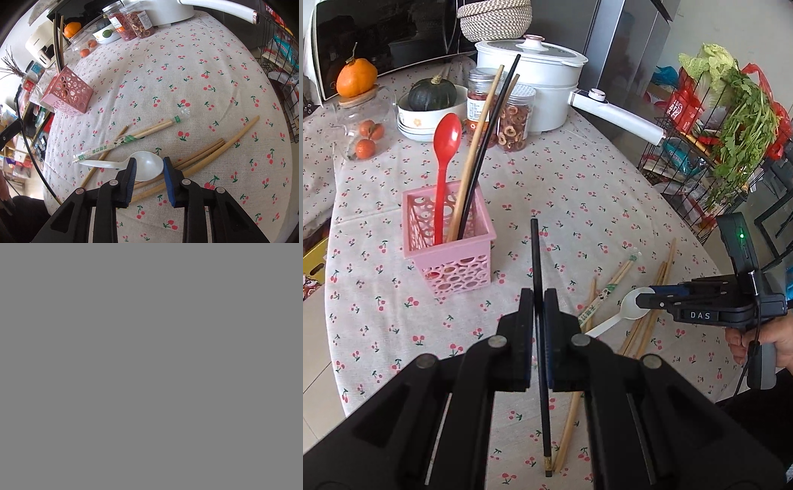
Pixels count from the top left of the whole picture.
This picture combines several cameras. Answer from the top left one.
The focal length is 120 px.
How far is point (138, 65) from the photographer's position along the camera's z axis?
211mm

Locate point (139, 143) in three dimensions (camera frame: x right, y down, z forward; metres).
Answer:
(-0.015, 0.016, 0.153)

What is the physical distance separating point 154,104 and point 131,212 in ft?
0.509

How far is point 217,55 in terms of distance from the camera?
152mm

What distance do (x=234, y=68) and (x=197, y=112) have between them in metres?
0.116

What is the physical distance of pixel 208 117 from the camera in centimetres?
13.0

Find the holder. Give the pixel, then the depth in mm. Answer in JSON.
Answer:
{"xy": [68, 92], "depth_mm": 178}

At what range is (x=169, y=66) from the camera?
181mm

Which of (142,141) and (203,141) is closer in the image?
(203,141)

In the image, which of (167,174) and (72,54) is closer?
(167,174)

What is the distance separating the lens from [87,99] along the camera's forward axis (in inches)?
9.02

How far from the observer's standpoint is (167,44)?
0.206 m

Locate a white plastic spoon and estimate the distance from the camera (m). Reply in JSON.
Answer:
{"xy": [146, 166], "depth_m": 0.128}

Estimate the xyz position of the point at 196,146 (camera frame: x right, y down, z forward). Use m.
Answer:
(0.053, 0.017, 0.125)

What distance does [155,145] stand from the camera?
0.144 m

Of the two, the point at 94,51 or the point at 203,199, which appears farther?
the point at 94,51

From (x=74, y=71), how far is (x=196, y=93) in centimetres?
47.5

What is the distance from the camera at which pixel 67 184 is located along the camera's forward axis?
0.182 m

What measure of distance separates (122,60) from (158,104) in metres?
0.177
